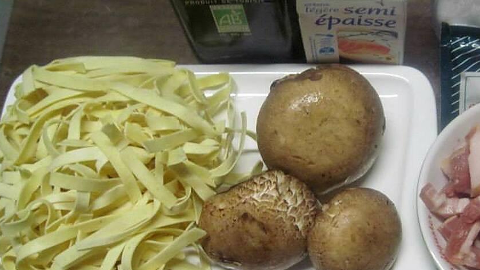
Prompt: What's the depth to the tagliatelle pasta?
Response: 20.5 inches

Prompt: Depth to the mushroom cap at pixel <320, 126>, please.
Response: 19.9 inches

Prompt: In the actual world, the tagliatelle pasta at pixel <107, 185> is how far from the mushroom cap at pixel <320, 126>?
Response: 5.0 inches

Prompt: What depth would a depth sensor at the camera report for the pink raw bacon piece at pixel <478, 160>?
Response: 19.8 inches

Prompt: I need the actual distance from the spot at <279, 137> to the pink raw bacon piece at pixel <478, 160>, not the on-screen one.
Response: 4.3 inches

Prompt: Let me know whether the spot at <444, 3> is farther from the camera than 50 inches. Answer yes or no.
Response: No

